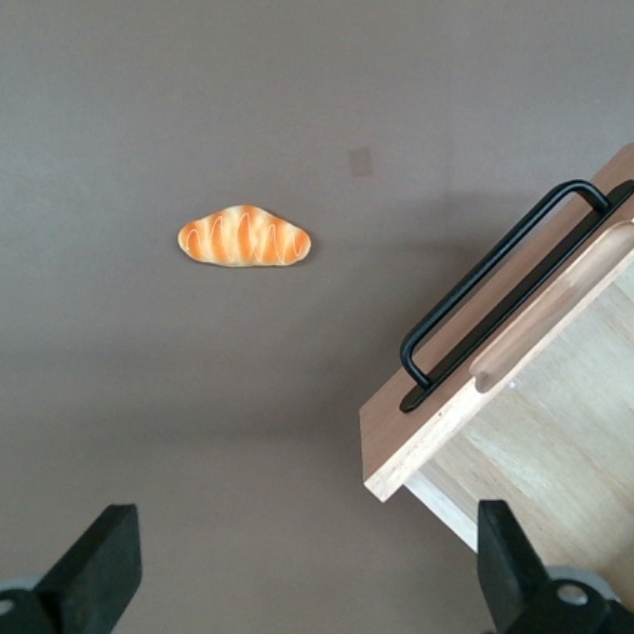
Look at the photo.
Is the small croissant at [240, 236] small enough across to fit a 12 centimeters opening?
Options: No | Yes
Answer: Yes
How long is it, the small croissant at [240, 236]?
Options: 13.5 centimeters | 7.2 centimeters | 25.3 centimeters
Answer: 13.5 centimeters
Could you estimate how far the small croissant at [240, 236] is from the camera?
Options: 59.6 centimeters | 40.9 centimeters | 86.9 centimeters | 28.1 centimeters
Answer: 59.6 centimeters
